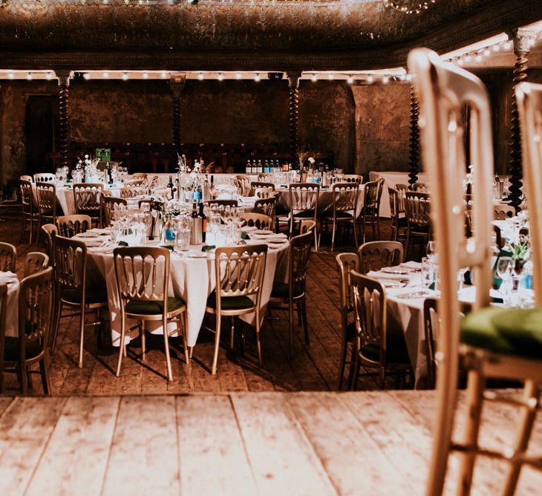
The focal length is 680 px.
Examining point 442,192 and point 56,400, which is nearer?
point 442,192

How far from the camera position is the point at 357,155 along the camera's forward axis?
1644 centimetres

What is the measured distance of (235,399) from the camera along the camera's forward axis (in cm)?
290

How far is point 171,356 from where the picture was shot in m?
5.47

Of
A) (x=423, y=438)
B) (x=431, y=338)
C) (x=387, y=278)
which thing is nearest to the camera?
(x=423, y=438)

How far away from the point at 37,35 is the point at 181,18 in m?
2.91

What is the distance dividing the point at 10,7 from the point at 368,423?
1312 centimetres

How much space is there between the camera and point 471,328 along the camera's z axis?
5.23ft

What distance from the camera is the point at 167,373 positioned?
502cm

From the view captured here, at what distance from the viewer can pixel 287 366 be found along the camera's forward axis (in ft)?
17.2

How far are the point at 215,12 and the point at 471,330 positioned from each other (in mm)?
13238

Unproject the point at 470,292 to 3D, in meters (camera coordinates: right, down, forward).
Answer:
(1.21, 0.27, 4.10)

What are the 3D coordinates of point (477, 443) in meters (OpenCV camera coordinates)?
(0.50, 0.48, 1.64)

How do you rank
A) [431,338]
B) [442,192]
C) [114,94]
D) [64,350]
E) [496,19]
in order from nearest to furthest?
[442,192] → [431,338] → [64,350] → [496,19] → [114,94]

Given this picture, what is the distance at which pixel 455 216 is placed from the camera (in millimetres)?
1561

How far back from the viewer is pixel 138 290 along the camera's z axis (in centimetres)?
502

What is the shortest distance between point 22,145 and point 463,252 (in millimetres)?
16209

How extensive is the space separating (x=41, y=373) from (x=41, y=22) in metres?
11.2

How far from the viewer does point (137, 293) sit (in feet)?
16.2

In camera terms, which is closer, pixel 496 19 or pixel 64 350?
pixel 64 350

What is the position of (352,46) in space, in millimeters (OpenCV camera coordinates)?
(1696, -4205, 14086)

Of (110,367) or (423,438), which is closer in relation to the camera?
(423,438)

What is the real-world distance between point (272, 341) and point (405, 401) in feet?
9.97
